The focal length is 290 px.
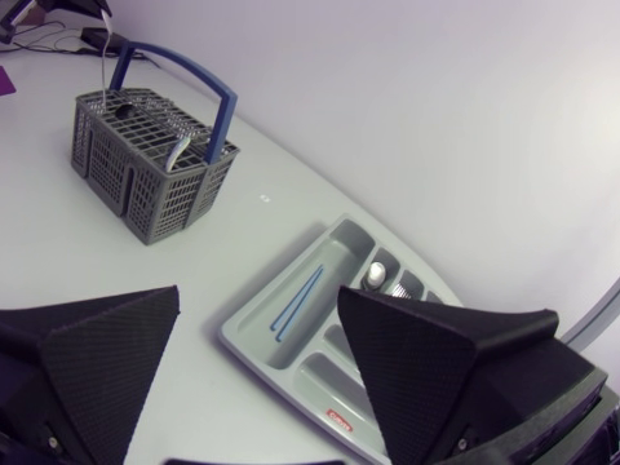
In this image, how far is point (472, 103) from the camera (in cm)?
57.0

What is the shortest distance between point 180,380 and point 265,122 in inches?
28.08

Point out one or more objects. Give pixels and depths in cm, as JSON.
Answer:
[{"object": "organizer", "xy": [262, 328], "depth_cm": 34.6}, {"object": "basket", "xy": [151, 175], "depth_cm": 28.2}]

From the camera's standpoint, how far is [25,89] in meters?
0.371

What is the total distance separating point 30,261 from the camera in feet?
0.705

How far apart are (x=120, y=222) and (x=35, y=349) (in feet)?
1.202

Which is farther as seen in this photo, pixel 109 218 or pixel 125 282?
pixel 109 218

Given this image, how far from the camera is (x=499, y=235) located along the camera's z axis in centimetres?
66.3

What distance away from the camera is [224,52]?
73.4 centimetres

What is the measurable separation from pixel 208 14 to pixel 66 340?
988mm

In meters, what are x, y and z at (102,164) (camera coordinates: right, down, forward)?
(-0.266, -0.087, 0.305)

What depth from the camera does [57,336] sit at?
3.6cm

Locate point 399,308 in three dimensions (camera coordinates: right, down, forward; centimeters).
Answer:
(2.4, 2.0, 7.3)

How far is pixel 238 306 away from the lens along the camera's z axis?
0.353 metres

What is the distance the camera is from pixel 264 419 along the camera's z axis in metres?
0.263

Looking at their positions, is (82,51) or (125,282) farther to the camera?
(82,51)

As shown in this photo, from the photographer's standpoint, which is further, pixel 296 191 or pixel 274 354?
pixel 296 191

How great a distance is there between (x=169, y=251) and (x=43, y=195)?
206 mm
